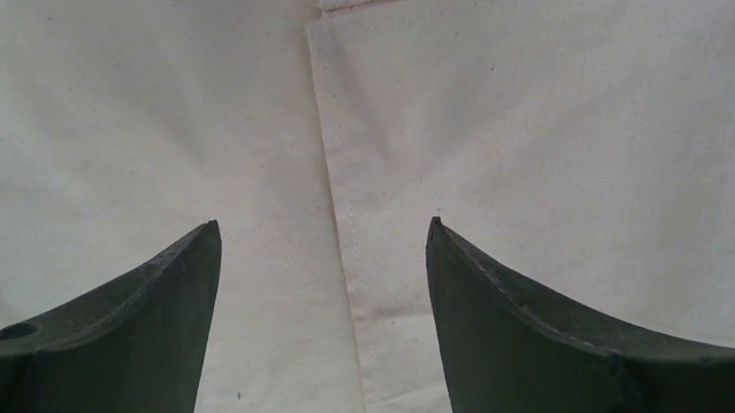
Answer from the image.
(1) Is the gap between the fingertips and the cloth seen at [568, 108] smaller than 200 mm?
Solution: yep
